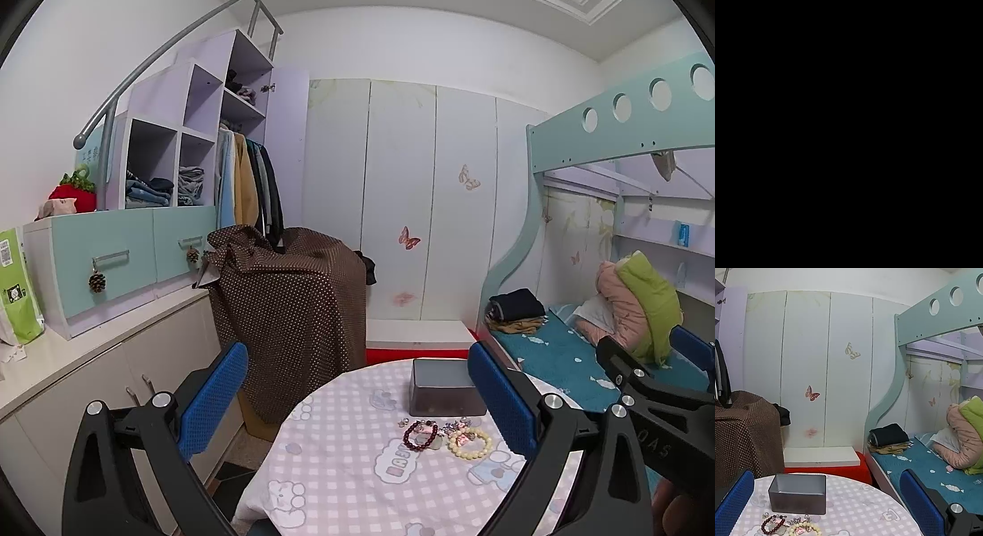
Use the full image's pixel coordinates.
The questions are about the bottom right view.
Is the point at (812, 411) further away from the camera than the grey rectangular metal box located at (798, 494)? Yes
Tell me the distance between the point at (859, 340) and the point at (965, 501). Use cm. Just about 146.8 centimeters.
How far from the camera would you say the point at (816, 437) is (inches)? It's 62.9 inches away.
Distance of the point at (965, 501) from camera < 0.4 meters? No
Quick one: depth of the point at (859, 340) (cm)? That's 155.6 centimeters.
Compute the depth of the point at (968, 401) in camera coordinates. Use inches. It's roughly 49.4 inches from the lens.
